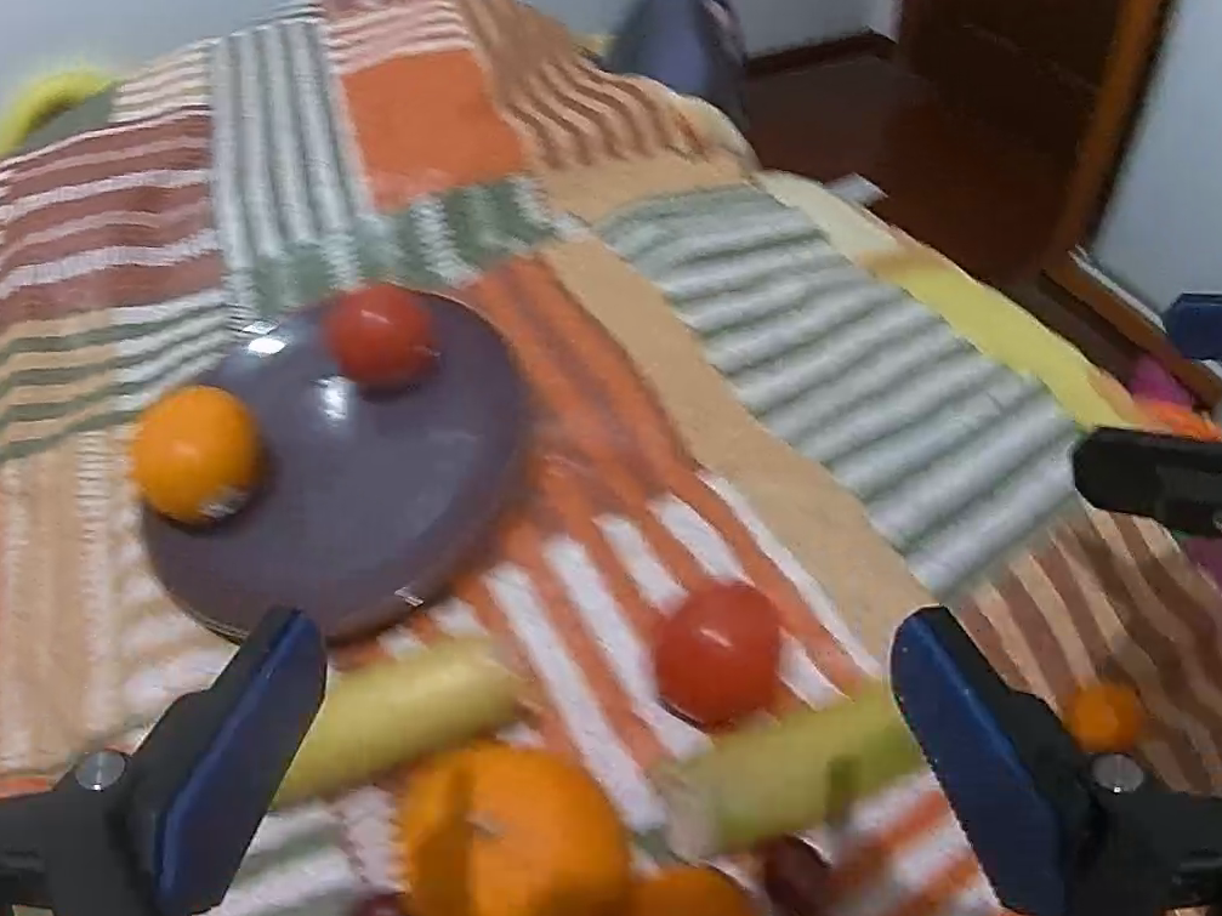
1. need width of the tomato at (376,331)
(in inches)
1.9 in
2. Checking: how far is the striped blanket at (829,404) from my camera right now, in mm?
325 mm
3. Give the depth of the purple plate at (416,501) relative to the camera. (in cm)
30.1 cm
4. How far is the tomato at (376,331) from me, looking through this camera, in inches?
12.6 in
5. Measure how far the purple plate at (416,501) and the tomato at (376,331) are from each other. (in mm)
78 mm
